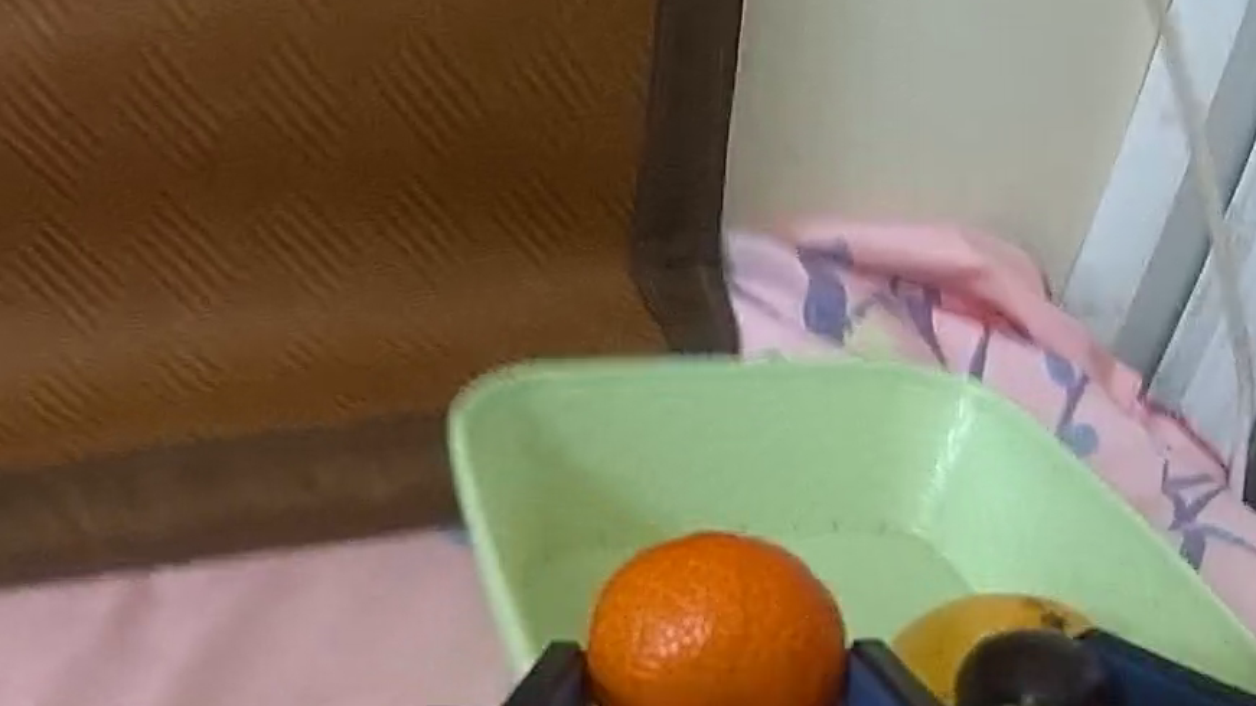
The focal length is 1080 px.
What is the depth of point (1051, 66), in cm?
47.5
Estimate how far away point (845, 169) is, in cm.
45.1
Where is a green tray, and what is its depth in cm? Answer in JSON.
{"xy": [907, 483], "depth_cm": 33.9}
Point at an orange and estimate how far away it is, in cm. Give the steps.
Location: (715, 651)
Edges: (587, 657), (844, 657)
Apparent size = 844 − 587 = 257 px
Real size ≈ 3.5 cm
Depth = focal length × real size ÷ apparent size = 1080 × 3.5 ÷ 257 = 14.7 cm
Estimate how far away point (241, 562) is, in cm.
27.6
